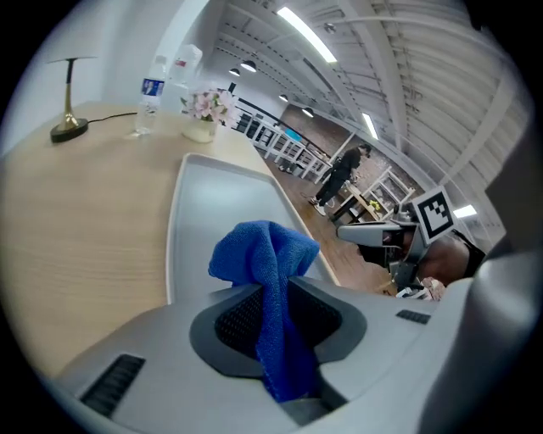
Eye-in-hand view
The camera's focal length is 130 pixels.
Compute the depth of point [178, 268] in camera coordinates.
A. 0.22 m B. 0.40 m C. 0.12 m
C
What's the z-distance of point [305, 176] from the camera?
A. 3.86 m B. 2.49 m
A
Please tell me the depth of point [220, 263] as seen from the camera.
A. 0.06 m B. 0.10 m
B
